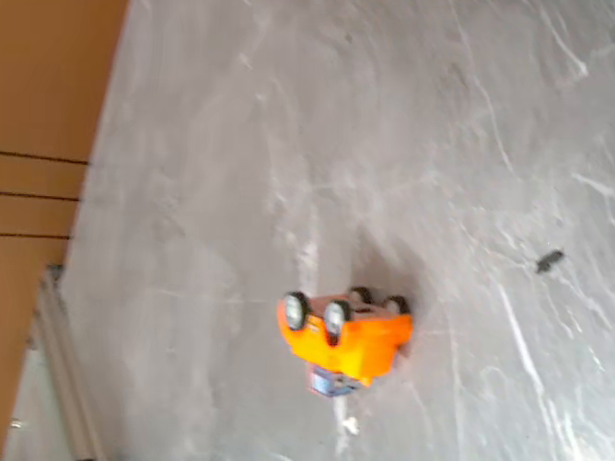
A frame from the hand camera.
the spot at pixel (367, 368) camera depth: 21.3 cm
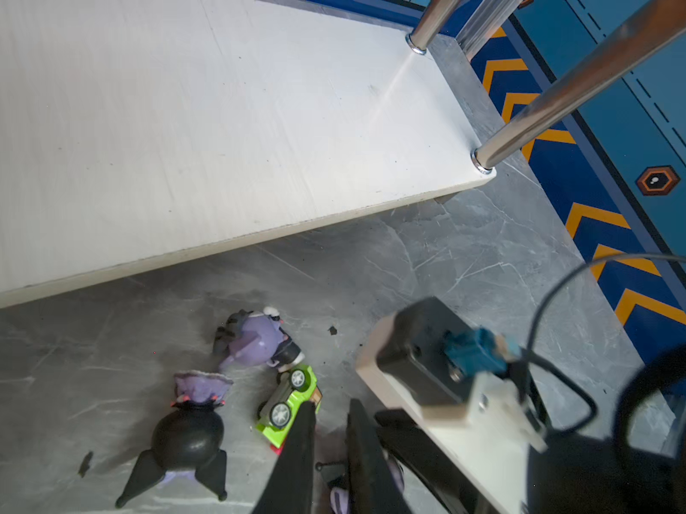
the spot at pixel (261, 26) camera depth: 23.6 cm
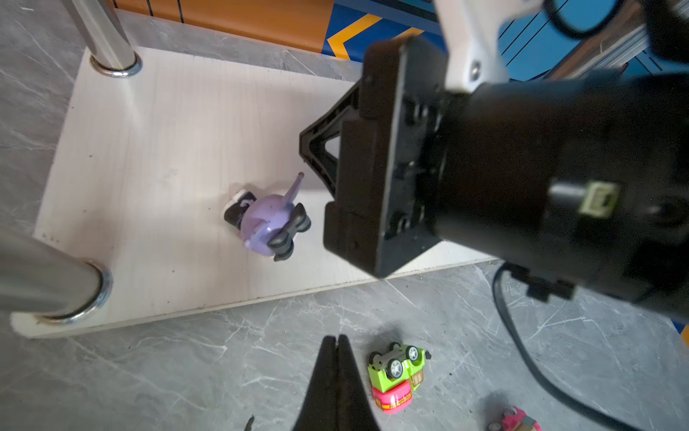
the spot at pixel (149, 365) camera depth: 17.1 cm
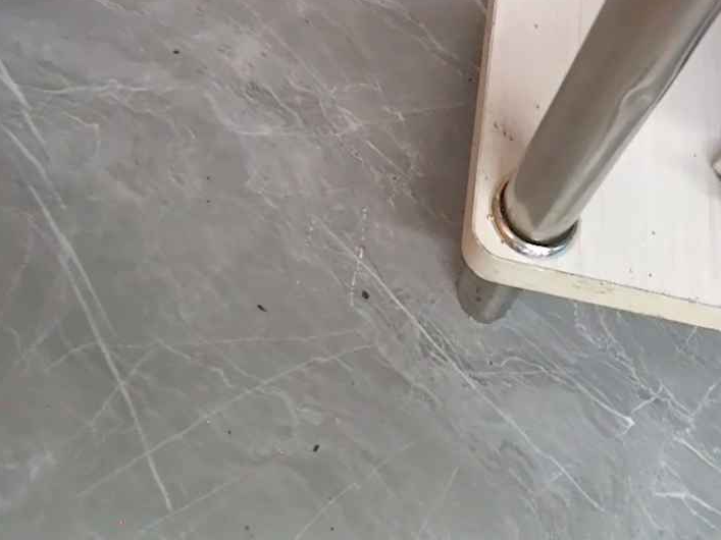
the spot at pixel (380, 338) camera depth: 26.9 cm
